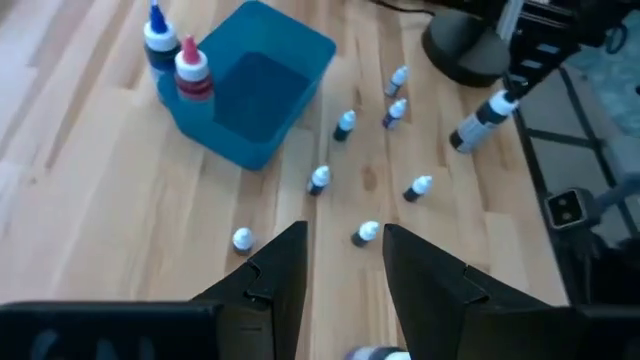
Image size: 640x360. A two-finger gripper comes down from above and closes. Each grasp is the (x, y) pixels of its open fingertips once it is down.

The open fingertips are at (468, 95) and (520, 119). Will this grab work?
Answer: Yes

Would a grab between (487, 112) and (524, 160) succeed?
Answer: No

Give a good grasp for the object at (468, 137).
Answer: [[486, 95], [512, 128]]

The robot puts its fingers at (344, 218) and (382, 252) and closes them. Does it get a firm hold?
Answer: Yes

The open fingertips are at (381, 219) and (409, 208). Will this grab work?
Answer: No

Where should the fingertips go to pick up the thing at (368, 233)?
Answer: [[341, 247], [381, 230]]

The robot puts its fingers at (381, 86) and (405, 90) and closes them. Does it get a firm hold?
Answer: Yes

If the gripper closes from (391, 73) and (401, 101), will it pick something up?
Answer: Yes

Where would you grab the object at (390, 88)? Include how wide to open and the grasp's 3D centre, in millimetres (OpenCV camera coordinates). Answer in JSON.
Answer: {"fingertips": [[380, 84], [405, 88]], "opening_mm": 39, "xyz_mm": [102, -137, 462]}

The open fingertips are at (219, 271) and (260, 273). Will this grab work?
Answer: No

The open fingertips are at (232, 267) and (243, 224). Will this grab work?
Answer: Yes

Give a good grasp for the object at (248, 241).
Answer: [[222, 245], [262, 247]]

